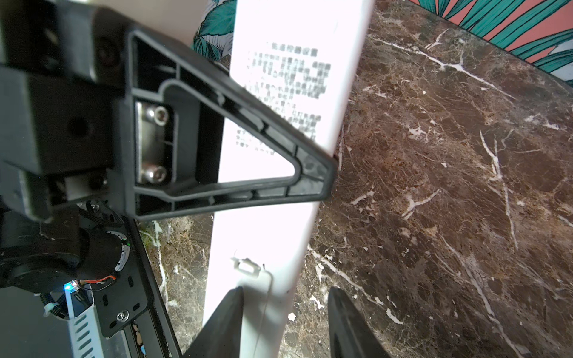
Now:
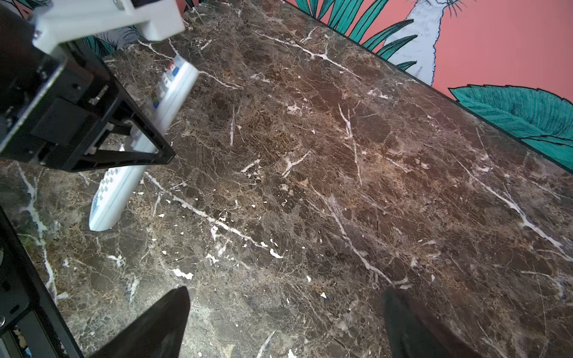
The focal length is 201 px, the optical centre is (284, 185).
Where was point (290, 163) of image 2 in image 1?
[413, 202]
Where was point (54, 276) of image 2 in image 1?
[166, 280]
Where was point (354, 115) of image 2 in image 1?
[503, 148]
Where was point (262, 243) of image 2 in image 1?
[377, 299]
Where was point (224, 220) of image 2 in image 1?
[331, 259]
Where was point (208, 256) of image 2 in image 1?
[312, 298]
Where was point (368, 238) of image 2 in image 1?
[529, 329]
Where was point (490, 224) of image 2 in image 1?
out of view
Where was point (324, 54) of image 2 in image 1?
[458, 64]
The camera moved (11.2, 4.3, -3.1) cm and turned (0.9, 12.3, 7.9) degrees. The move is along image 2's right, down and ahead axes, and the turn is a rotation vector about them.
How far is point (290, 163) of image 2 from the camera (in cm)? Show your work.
In image 1: (413, 202)
Lens distortion: small
Corrected for the turn = (413, 202) rotated by (-0.9, -12.3, -7.9) degrees = (360, 190)
Parallax in x = 360 − 290 = 70 px
Pixels from centre = 360 − 284 = 76 px
Depth = (focal length × move right − pixels from centre × move ahead) / parallax = (201 × 11.2 − 76 × (-3.1)) / 70 = (2251.2 − (-235.6)) / 70 = 2486.8 / 70 = 35.5 cm
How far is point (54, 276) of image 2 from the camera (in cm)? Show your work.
In image 1: (166, 280)
Lens distortion: small, but non-square pixels can throw off triangulation
Depth by eye ≈ 28.5 cm
